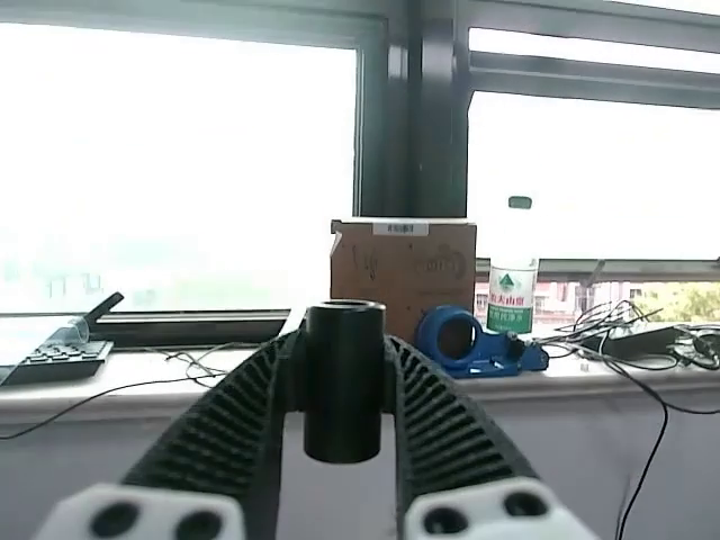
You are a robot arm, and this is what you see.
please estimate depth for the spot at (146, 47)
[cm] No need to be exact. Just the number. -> 81
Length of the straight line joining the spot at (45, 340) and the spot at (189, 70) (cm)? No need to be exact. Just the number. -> 46
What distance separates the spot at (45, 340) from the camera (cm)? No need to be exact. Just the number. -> 66
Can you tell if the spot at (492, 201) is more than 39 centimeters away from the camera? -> yes
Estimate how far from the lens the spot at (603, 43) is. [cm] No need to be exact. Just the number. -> 90
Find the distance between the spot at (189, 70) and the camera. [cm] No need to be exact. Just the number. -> 83
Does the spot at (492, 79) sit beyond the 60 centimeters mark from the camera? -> yes
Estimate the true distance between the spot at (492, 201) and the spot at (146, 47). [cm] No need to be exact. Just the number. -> 63
